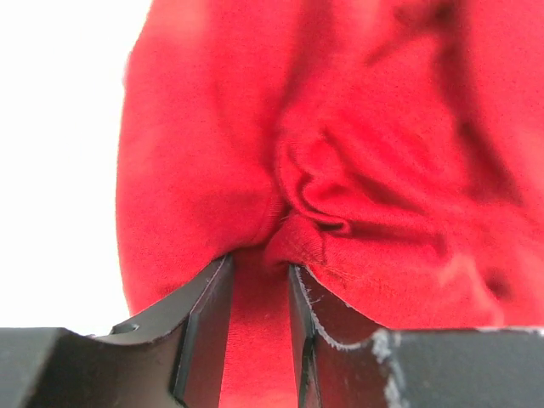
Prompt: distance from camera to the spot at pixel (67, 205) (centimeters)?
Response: 13.8 centimeters

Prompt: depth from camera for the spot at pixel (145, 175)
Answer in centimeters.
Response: 12.8 centimeters

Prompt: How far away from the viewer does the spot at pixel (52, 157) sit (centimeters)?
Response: 13.1 centimeters

